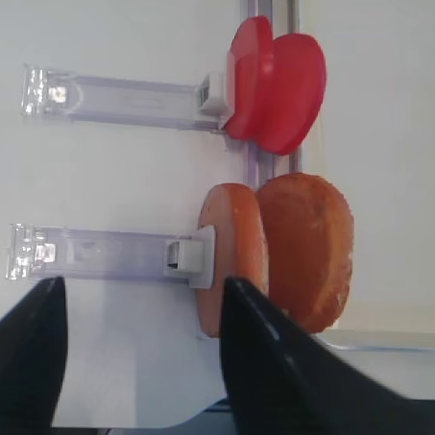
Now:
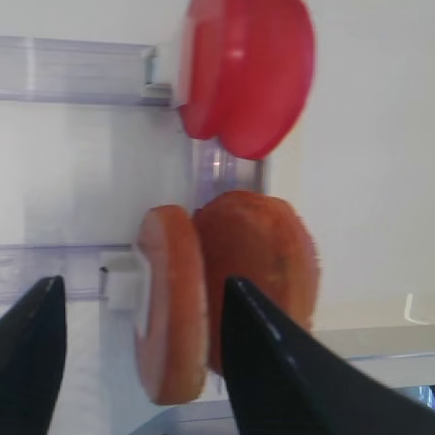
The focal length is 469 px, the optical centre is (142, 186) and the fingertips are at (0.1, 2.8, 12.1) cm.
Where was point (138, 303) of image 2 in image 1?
[203, 267]
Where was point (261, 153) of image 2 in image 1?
[292, 145]
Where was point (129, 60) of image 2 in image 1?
[185, 96]
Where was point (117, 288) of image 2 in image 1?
[185, 254]
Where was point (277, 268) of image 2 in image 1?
[317, 216]
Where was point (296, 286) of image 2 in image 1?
[334, 226]
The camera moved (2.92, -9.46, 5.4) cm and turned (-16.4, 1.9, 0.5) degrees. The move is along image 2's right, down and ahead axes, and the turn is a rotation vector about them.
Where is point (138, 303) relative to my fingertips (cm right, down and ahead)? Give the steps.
Same point in image 1: (203, 267)
Lens distortion: small
Corrected for the turn = (203, 267) rotated by (16.4, -1.9, -0.5) degrees = (187, 131)
Shift in y = 131 − 303 = -172 px
Pixels from centre = 131 − 186 = -55 px
Depth = (focal length × move down − pixels from centre × move ahead) ÷ shift = (469 × (-9.46) − (-55) × 5.4) ÷ (-172) = (-4436.74 − (-297)) ÷ (-172) = -4139.74 ÷ (-172) = 24.1 cm
Right of the camera = (x − centre x) × depth ÷ focal length = (138 − 142) × 24.1 ÷ 469 = -0.2 cm
Down from the camera = (y − centre y) × depth ÷ focal length = (303 − 186) × 24.1 ÷ 469 = 6.0 cm
From the fingertips = (right, down, depth) − fingertips = (-0.2, 6.0, 24.1) − (0.1, 2.8, 12.1) = (-0.3, 3.2, 12.0) cm
Between the fingers? no
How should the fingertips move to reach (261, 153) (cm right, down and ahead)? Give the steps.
Same point in image 1: (292, 145)
Lens distortion: small
Corrected for the turn = (292, 145) rotated by (16.4, -1.9, -0.5) degrees = (284, 2)
Shift in y = 2 − 153 = -151 px
Pixels from centre = 2 − 186 = -184 px
Depth = (focal length × move down − pixels from centre × move ahead) ÷ shift = (469 × (-9.46) − (-184) × 5.4) ÷ (-151) = (-4436.74 − (-993.6)) ÷ (-151) = -3443.14 ÷ (-151) = 22.8 cm
Right of the camera = (x − centre x) × depth ÷ focal length = (261 − 142) × 22.8 ÷ 469 = 5.8 cm
Down from the camera = (y − centre y) × depth ÷ focal length = (153 − 186) × 22.8 ÷ 469 = -1.6 cm
From the fingertips = (right, down, depth) − fingertips = (5.8, -1.6, 22.8) − (0.1, 2.8, 12.1) = (5.7, -4.4, 10.7) cm
Between the fingers? no
